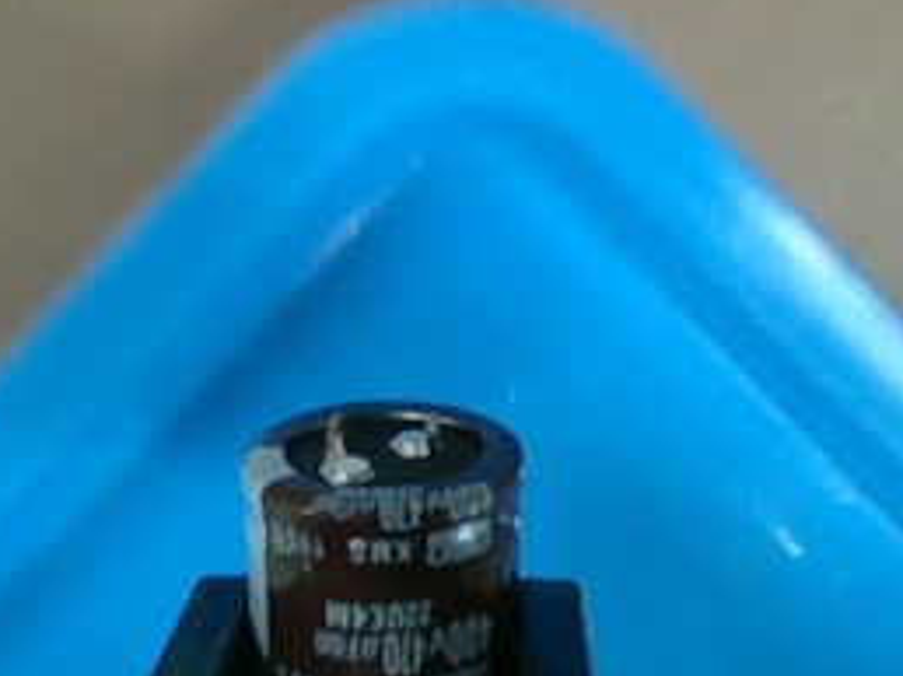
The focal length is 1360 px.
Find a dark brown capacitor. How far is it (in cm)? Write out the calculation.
Position in the image: (379, 653)
Opposite edges: (260, 653), (516, 653)
Apparent span = 516 - 260 = 256 px
True span: about 2.8 cm
Distance = focal length * true span / apparent span = 1360 * 2.8 / 256 = 14.9 cm
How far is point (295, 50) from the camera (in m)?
0.212
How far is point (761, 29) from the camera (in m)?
0.208
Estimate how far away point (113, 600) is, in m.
0.227
